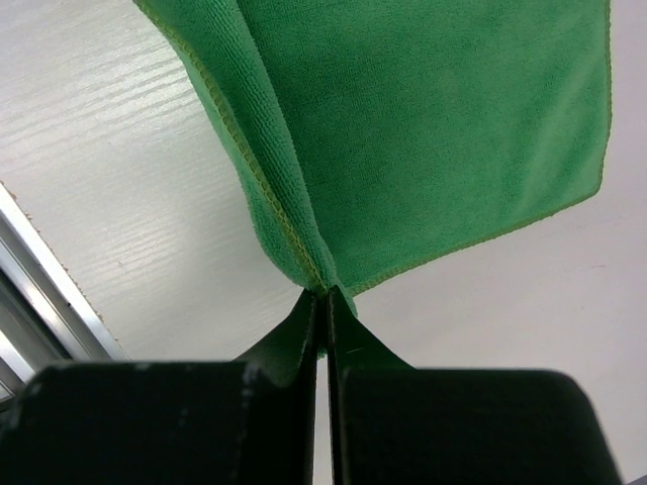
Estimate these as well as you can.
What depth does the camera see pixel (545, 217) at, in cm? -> 24.0 centimeters
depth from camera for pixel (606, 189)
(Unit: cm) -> 24.5 centimeters
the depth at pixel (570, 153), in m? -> 0.226 meters
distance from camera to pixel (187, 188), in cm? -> 20.1 centimeters
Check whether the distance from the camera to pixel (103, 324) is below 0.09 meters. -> no
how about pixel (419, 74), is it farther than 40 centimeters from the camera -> no
